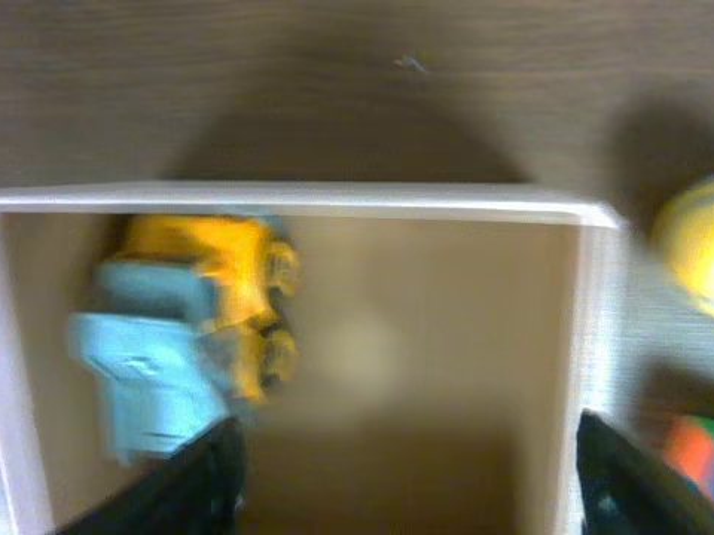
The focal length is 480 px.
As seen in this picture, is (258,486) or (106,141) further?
(258,486)

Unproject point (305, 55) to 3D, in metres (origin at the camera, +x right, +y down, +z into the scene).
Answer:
(-0.023, -0.096, 0.220)

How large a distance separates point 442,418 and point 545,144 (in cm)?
14.2

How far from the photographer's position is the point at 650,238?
0.674 feet

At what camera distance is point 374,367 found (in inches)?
9.62

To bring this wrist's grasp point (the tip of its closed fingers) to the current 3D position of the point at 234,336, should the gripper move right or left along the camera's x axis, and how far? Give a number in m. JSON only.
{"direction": "left", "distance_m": 0.057}

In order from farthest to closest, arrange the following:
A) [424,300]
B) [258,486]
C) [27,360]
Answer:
[258,486]
[424,300]
[27,360]

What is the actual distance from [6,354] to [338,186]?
0.460 feet

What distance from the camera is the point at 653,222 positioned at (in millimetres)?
204

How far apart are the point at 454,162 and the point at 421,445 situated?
144mm

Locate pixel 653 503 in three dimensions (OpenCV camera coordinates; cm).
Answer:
(4.1, 3.2, 6.2)

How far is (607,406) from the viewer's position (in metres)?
0.225

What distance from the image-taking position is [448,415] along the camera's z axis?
0.794 feet

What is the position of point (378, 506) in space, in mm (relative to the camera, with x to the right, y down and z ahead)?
(12, 129, 261)

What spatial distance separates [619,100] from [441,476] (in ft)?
0.659

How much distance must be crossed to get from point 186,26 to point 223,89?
0.109 feet

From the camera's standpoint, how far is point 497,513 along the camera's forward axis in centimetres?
24.8

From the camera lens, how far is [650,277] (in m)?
0.209

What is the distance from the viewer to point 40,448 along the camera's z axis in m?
0.183

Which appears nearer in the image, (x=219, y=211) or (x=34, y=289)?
(x=34, y=289)

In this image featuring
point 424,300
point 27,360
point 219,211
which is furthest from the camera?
point 424,300

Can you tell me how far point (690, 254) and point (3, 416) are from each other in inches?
9.75

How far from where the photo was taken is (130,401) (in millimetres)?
198

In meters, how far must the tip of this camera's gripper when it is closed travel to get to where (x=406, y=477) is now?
0.178

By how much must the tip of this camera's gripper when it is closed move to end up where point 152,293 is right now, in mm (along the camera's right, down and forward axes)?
(-81, -25, 86)

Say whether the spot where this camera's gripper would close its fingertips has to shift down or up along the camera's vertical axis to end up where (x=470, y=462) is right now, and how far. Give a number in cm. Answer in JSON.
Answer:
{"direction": "down", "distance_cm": 6.7}
